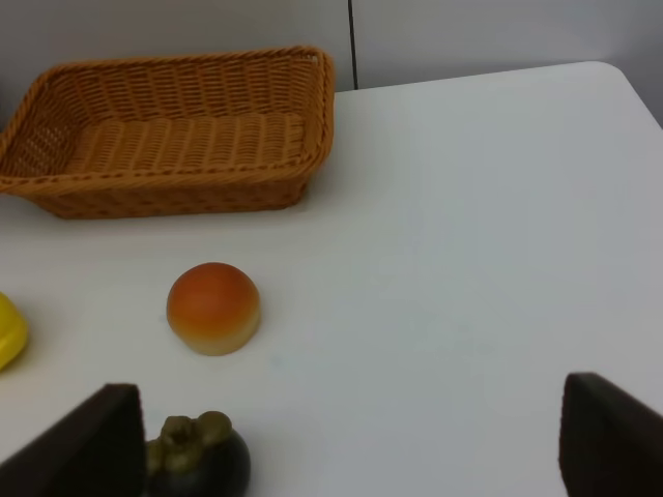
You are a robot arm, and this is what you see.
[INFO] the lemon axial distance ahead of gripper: 29.8 cm.
